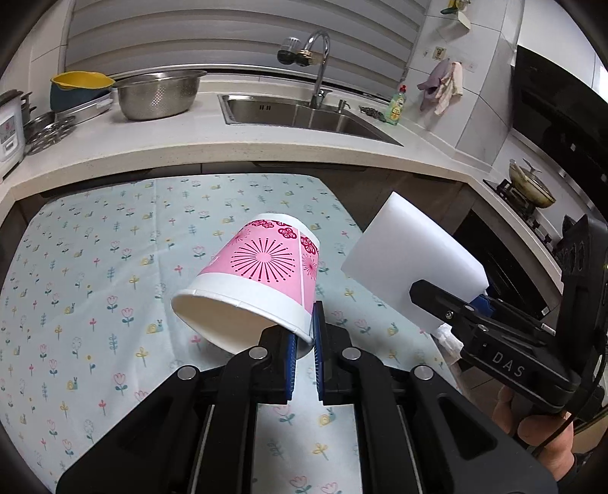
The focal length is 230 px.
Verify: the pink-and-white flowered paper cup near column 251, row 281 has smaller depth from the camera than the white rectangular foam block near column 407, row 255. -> yes
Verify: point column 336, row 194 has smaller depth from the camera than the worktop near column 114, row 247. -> no
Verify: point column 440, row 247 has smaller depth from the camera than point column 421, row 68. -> yes
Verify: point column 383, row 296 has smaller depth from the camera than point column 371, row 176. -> yes
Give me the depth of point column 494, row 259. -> 0.758 meters
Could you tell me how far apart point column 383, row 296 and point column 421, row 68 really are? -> 1.316 meters
